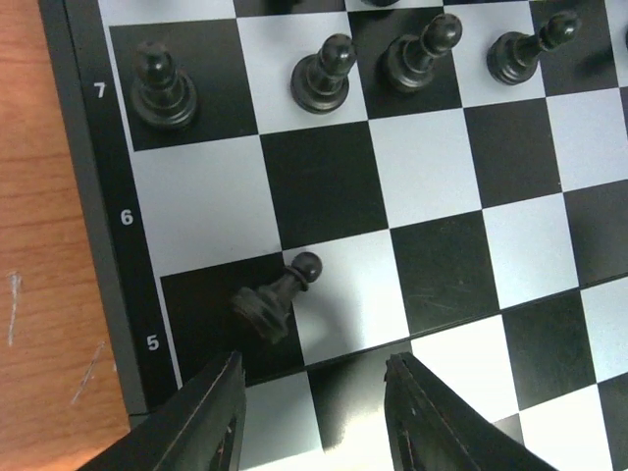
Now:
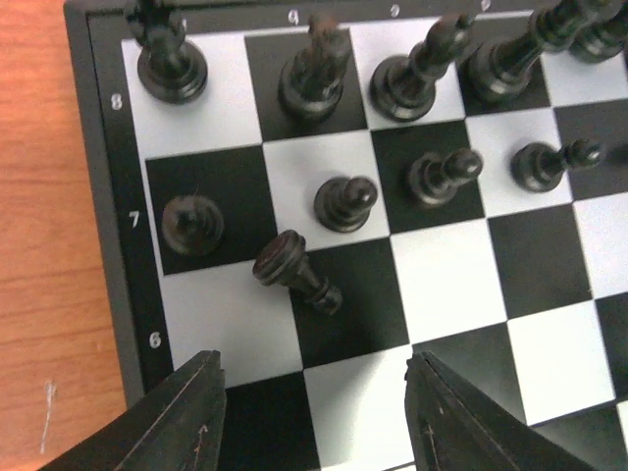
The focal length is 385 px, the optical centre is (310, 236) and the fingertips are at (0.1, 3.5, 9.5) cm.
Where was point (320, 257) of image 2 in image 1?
[298, 138]
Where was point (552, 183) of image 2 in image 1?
[528, 72]
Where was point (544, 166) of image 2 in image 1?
[520, 50]
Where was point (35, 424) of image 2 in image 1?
[2, 316]
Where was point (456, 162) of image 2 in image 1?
[436, 28]
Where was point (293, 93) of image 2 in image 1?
out of view
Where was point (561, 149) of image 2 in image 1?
[537, 32]
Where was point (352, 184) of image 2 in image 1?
[331, 41]
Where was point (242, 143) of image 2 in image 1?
[215, 17]
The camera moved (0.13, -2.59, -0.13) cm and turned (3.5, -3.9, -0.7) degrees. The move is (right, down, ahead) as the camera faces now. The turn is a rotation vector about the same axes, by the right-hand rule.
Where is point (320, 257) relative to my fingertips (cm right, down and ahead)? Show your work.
Match in image 1: (298, 138)
Lens distortion: small
Corrected for the turn = (298, 138) rotated by (-3.5, 3.9, 0.7) degrees = (325, 163)
Disparity in y = 163 − 257 = -94 px
Pixels from centre = 163 − 236 = -73 px
Depth = (focal length × move down − pixels from centre × move ahead) / disparity = (385 × (-2.59) − (-73) × (-0.13)) / (-94) = (-997.15 − 9.49) / (-94) = -1006.64 / (-94) = 10.7 cm
Right of the camera = (x − centre x) × depth / focal length = (320 − 310) × 10.7 / 385 = 0.3 cm
Down from the camera = (y − centre y) × depth / focal length = (257 − 236) × 10.7 / 385 = 0.6 cm
From the fingertips = (right, down, depth) − fingertips = (0.3, 0.6, 10.7) − (0.1, 3.5, 9.5) = (0.2, -2.9, 1.2) cm
Between the fingers? no
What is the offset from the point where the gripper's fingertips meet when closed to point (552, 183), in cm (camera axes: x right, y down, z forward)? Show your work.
Match in image 1: (528, 72)
Lens distortion: small
Corrected for the turn = (528, 72) rotated by (-3.5, 3.9, 0.7) degrees = (560, 96)
Disparity in y = 96 − 183 = -87 px
Pixels from centre = 96 − 236 = -140 px
Depth = (focal length × move down − pixels from centre × move ahead) / disparity = (385 × (-2.59) − (-140) × (-0.13)) / (-87) = (-997.15 − 18.2) / (-87) = -1015.35 / (-87) = 11.7 cm
Right of the camera = (x − centre x) × depth / focal length = (552 − 310) × 11.7 / 385 = 7.4 cm
Down from the camera = (y − centre y) × depth / focal length = (183 − 236) × 11.7 / 385 = -1.6 cm
From the fingertips = (right, down, depth) − fingertips = (7.4, -1.6, 11.7) − (0.1, 3.5, 9.5) = (7.3, -5.1, 2.2) cm
Between the fingers? no
